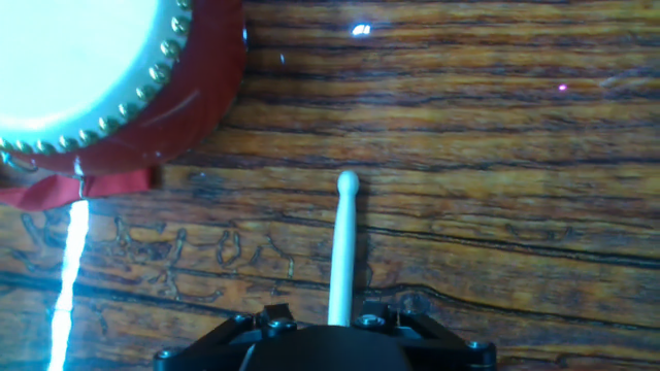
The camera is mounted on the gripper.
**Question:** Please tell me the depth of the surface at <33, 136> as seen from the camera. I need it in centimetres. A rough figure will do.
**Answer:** 25 centimetres

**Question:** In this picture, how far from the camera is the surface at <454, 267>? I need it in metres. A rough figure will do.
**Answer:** 0.33 metres

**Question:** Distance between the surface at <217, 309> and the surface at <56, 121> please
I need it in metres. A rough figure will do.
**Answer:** 0.17 metres

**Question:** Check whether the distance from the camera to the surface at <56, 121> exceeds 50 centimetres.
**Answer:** no

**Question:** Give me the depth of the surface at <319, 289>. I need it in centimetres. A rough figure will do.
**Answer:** 34 centimetres

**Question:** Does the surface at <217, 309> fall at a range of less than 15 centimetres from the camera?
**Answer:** no

